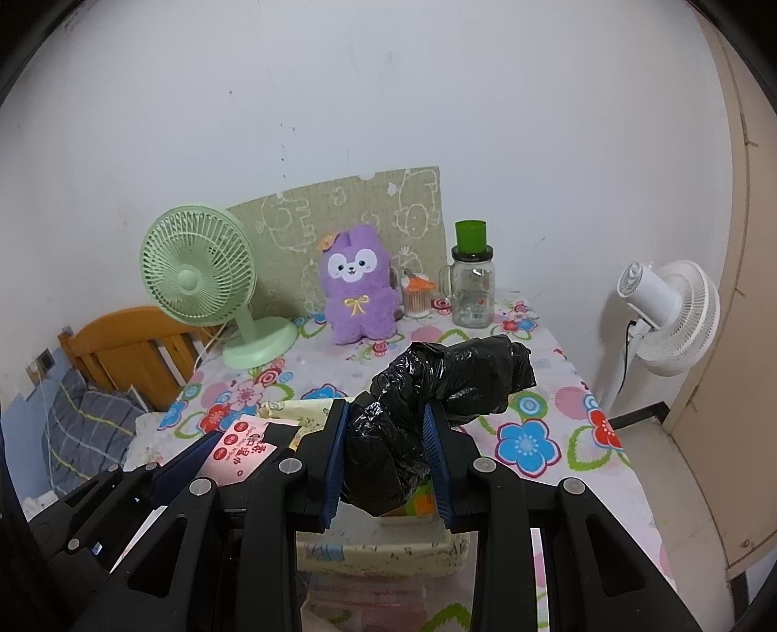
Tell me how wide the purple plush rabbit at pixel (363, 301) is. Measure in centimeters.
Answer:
12.0
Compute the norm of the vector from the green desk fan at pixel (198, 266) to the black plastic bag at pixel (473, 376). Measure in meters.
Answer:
0.420
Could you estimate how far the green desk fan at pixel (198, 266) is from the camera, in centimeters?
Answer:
37.2
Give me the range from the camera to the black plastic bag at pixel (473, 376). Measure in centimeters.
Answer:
11.6
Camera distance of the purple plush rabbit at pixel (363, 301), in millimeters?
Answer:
511
